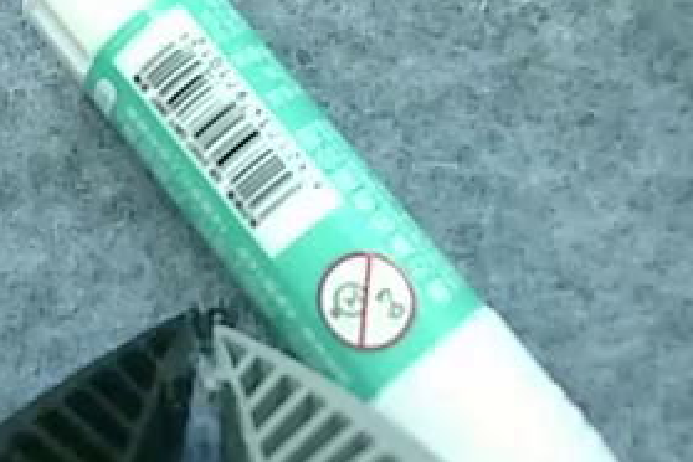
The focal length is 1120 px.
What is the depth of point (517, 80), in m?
0.131
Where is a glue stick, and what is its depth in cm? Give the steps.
Position in the image: (311, 224)
Edge pixels: (249, 296), (381, 183)
Span in pixels = sqrt((381 - 249)^2 + (296 - 183)^2) = 174 px
Real span ≈ 1.9 cm
Distance = focal length * real span / span in pixels = 1120 * 1.9 / 174 = 12.2 cm
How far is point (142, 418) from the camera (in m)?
0.109
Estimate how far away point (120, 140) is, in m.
0.140
